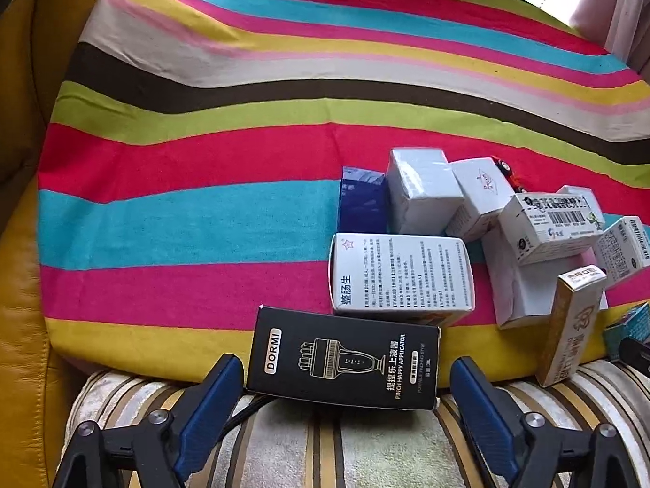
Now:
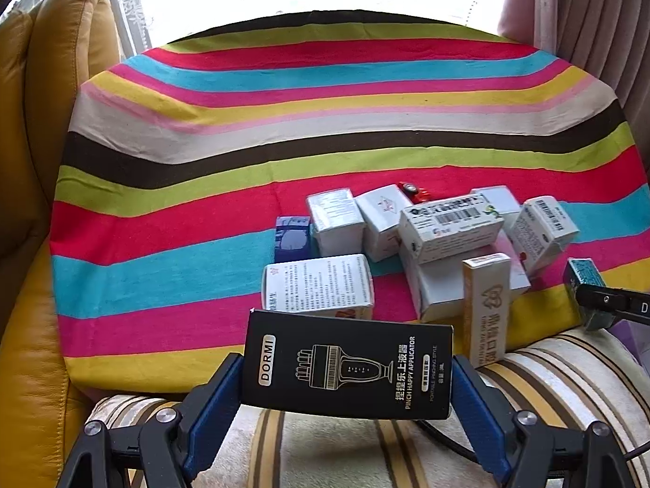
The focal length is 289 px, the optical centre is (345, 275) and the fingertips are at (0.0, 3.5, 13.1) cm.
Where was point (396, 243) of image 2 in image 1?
[485, 229]
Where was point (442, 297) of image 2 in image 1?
[536, 309]
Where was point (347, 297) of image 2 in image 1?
[445, 296]
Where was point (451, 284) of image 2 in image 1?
[544, 294]
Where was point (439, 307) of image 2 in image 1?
[529, 319]
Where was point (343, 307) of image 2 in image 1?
[440, 309]
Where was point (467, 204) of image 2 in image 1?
[573, 205]
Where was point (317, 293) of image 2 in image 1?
[407, 285]
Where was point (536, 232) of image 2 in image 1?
[624, 253]
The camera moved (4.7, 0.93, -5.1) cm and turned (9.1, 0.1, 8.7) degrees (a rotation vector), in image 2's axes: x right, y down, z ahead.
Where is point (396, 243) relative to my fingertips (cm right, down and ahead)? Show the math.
Same point in image 1: (485, 229)
Lens distortion: too large to triangulate
Depth by eye ≈ 22.6 cm
Right of the camera = (x - centre x) × depth / focal length = (396 - 345) × 22.6 / 289 = 4.0 cm
Down from the camera = (y - centre y) × depth / focal length = (243 - 275) × 22.6 / 289 = -2.5 cm
Offset = (right, down, depth) - fingertips = (4.0, -2.5, 22.6) - (0.0, 3.5, 13.1) = (4.0, -6.0, 9.5) cm
Is that point where the fingertips would close? no
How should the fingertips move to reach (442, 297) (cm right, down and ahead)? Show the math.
Same point in image 1: (536, 309)
Lens distortion: too large to triangulate
Depth by eye ≈ 18.3 cm
Right of the camera ≈ 6.4 cm
Down from the camera ≈ 1.5 cm
Offset = (right, down, depth) - fingertips = (6.4, 1.5, 18.3) - (0.0, 3.5, 13.1) = (6.4, -2.0, 5.2) cm
Is that point where the fingertips would close? no
